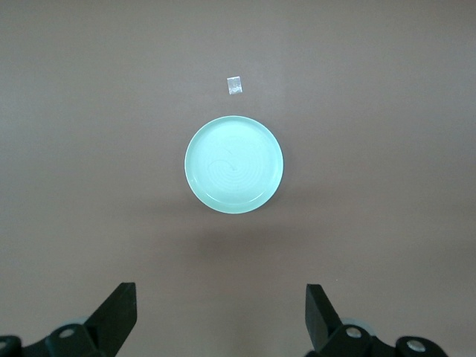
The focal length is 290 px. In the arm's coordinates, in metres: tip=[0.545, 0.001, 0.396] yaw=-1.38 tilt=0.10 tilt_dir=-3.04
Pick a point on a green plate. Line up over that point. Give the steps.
Green plate: pixel (234, 163)
Where the gripper would land: (236, 176)
Gap right in the picture ≈ -0.004 m
Gap up in the picture ≈ 0.023 m
Picture right, in the arm's axes = (cos(yaw), sin(yaw)) = (cos(-1.38), sin(-1.38)) = (0.190, -0.982)
Picture up, in the arm's axes = (-sin(yaw), cos(yaw)) = (0.982, 0.190)
Move = gap right * picture right + gap up * picture up = -0.004 * (0.190, -0.982) + 0.023 * (0.982, 0.190) = (0.022, 0.008) m
Goal = tip + move = (0.545, 0.001) + (0.022, 0.008) = (0.567, 0.009) m
Distance to move = sqrt(0.022^2 + 0.008^2) = 0.023 m
Lined up before the move (within 0.02 m)? 0.023 >= 0.02, so no
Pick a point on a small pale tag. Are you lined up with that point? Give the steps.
Small pale tag: pixel (236, 86)
Where the gripper would land: (236, 176)
Gap right in the picture ≈ 0.002 m
Gap up in the picture ≈ 0.167 m
Picture right, in the arm's axes = (cos(yaw), sin(yaw)) = (cos(-1.38), sin(-1.38)) = (0.190, -0.982)
Picture up, in the arm's axes = (-sin(yaw), cos(yaw)) = (0.982, 0.190)
Move = gap right * picture right + gap up * picture up = 0.002 * (0.190, -0.982) + 0.167 * (0.982, 0.190) = (0.164, 0.030) m
Goal = tip + move = (0.545, 0.001) + (0.164, 0.030) = (0.709, 0.031) m
Distance to move = sqrt(0.164^2 + 0.030^2) = 0.167 m
Lined up (within 0.02 m)? 0.167 >= 0.02, so no
